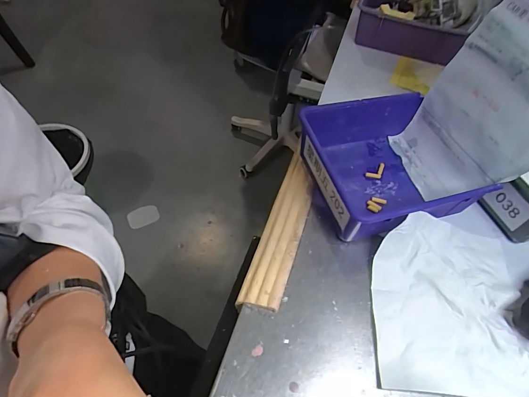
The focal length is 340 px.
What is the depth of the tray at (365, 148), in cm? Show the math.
Opposite edges: (339, 228), (502, 184)
True span ≈ 19.2 cm
Apparent span = sqrt((502 - 339)^2 + (228 - 184)^2) = 169 px
Distance = focal length * true span / apparent span = 340 * 19.2 / 169 = 38.6 cm
